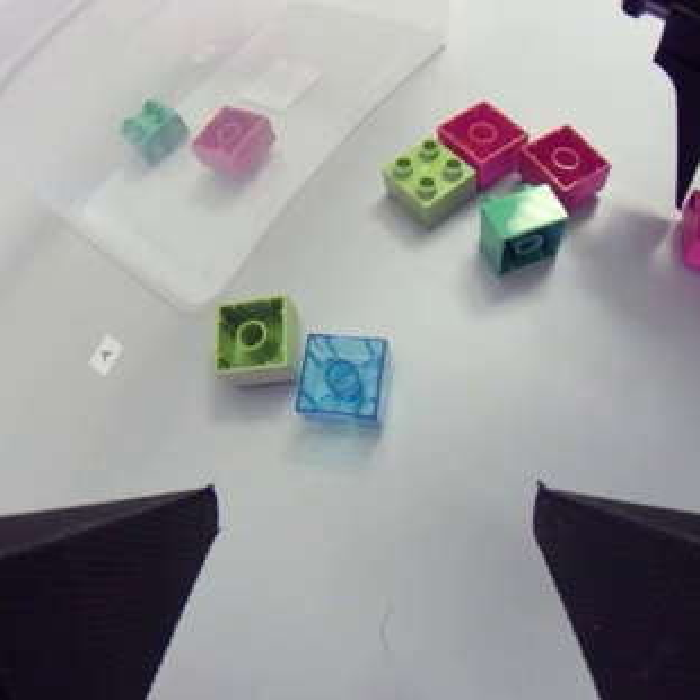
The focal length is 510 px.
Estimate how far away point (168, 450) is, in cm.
21.9
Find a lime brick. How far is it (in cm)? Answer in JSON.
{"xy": [256, 339], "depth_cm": 21.5}
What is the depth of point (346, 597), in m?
0.189
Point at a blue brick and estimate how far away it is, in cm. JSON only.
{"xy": [344, 378], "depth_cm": 19.5}
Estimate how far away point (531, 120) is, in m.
0.246
